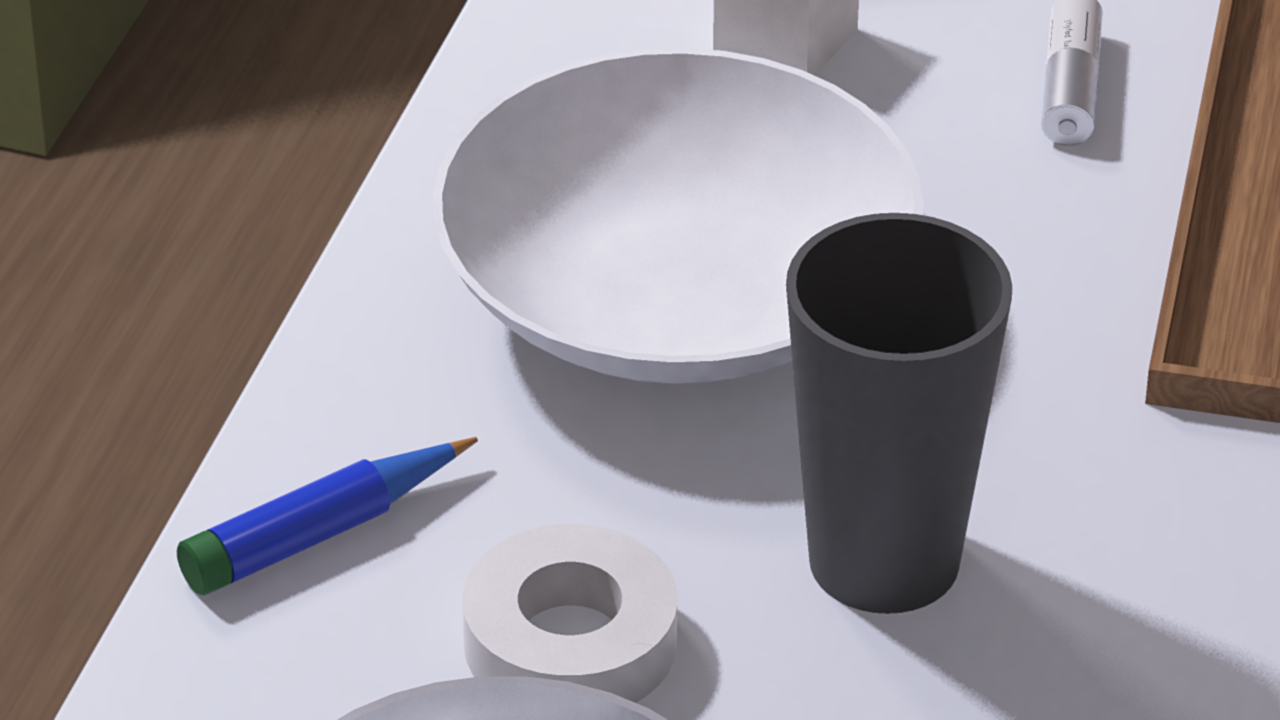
1. How far from the spot at pixel (842, 424) is the bowl at (660, 206), in m?
0.22
2. How far from the marker at (306, 516) is the battery at (1072, 71), in m?
0.34
3. How far from the spot at pixel (986, 232) is the cup at (893, 408), in m?
0.22
